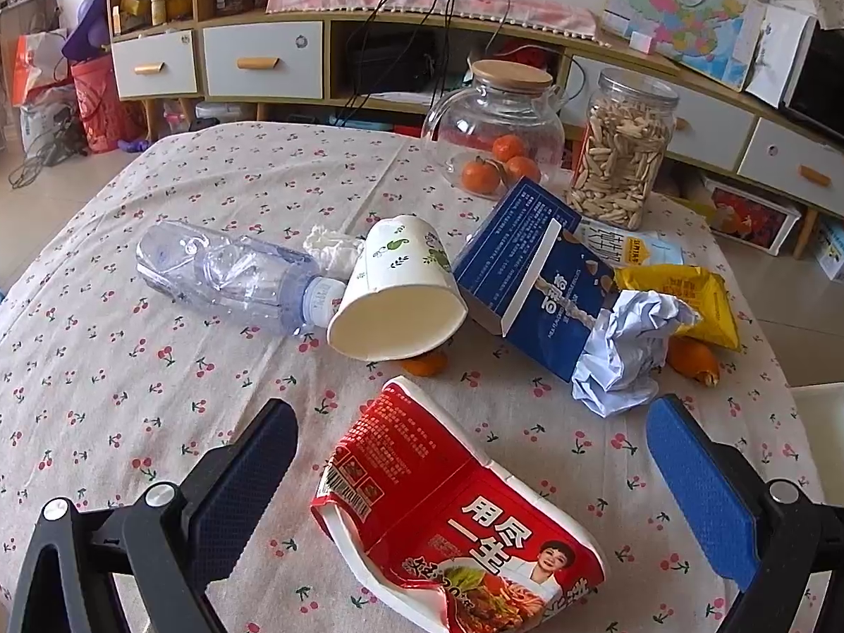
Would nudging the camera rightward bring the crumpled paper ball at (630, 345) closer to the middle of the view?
yes

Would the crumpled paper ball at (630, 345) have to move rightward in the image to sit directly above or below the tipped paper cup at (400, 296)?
no

